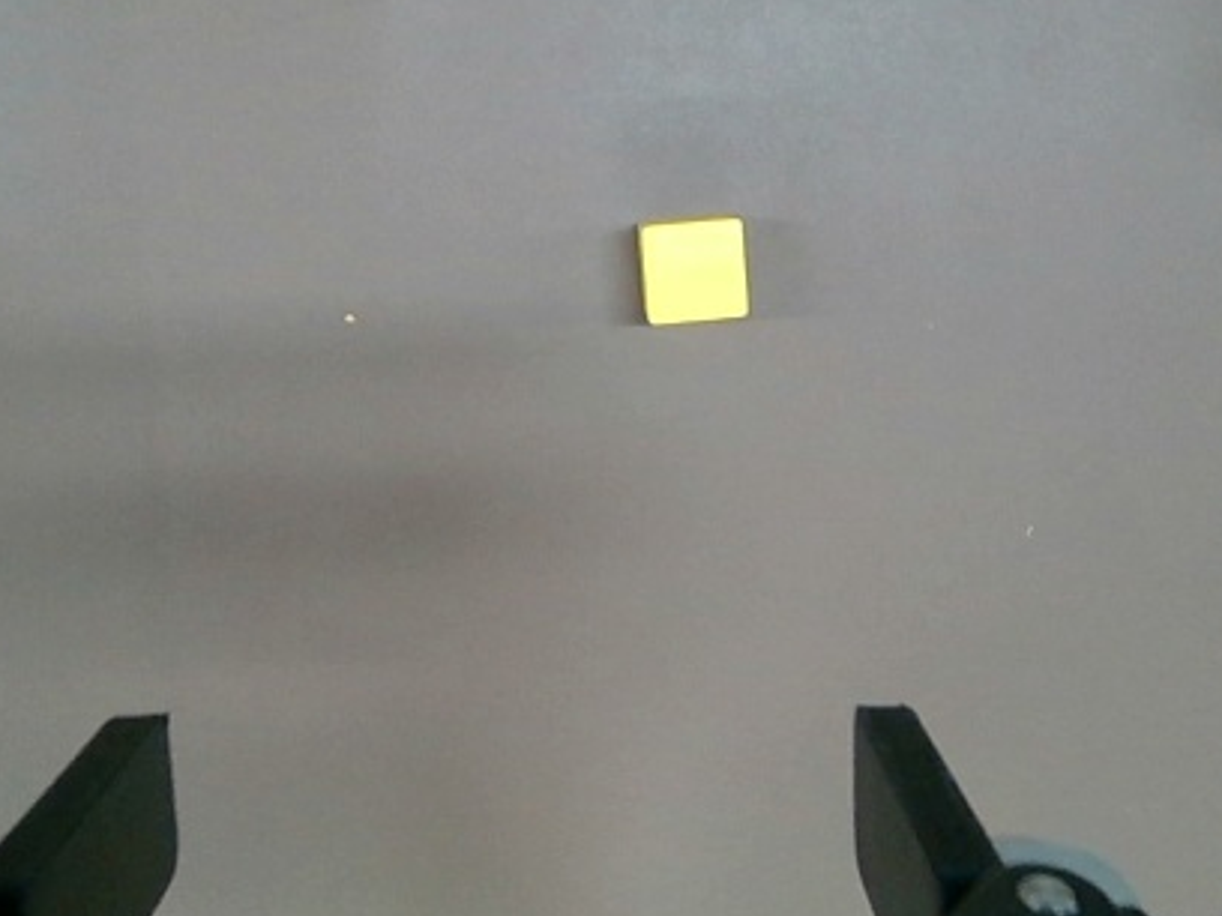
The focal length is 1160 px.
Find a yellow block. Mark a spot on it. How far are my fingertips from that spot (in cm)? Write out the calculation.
Where the fingertips would meet: pixel (514, 731), depth ~ 16.4 cm
Yellow block: pixel (693, 258), depth ~ 57.8 cm
Forward = object depth - fingertip depth = 57.8 - 16.4 = 41.4 cm
Right of the fingertips ~ 6.2 cm
Down from the fingertips ~ -8.5 cm
Distance = sqrt(forward**2 + right**2 + down**2) = sqrt(41.4**2 + 6.2**2 + (-8.5)**2) = 42.7 cm
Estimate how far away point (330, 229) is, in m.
0.619
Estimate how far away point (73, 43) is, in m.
0.605
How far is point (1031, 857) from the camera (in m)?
0.669
